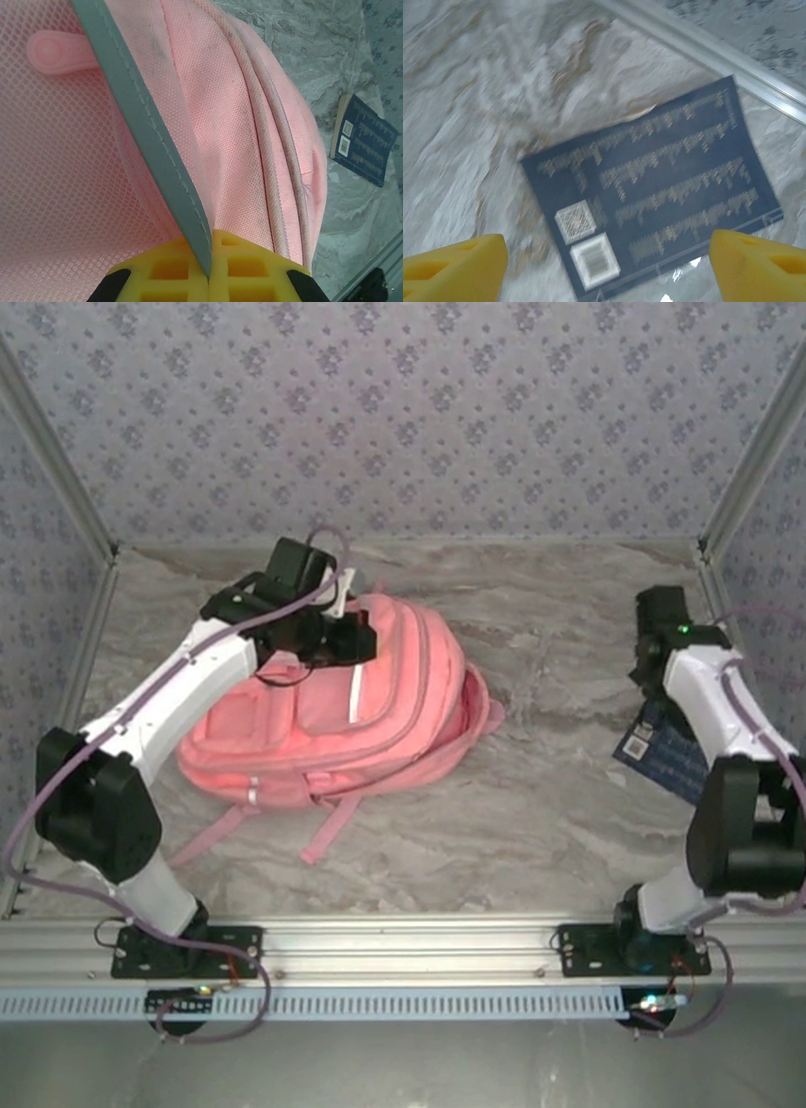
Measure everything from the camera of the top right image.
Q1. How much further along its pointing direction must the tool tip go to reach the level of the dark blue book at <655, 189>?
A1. Close to 9.8 cm.

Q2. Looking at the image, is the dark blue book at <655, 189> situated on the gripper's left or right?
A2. Should be right.

